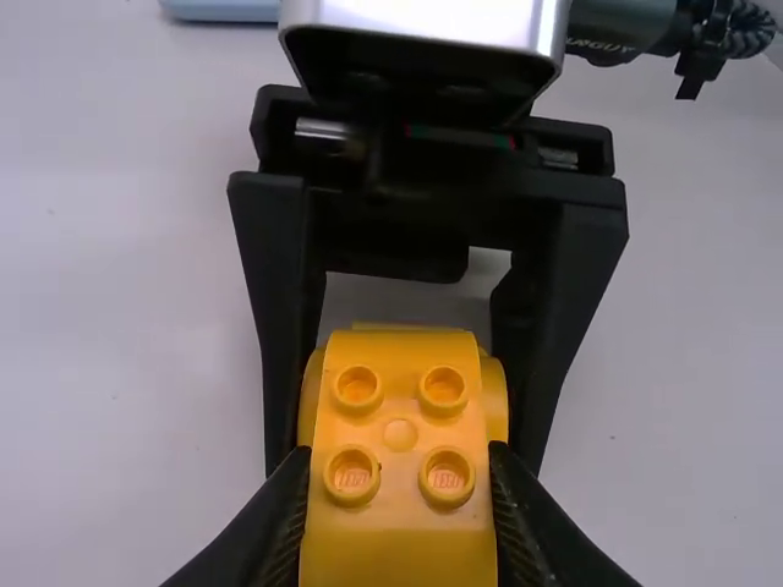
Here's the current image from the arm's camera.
Based on the hand-eye camera, up or down to aim at the studded yellow block seen at (400, 435)?
up
What's the camera depth reading for the studded yellow block seen at (400, 435) (cm)? Number only.
8.6
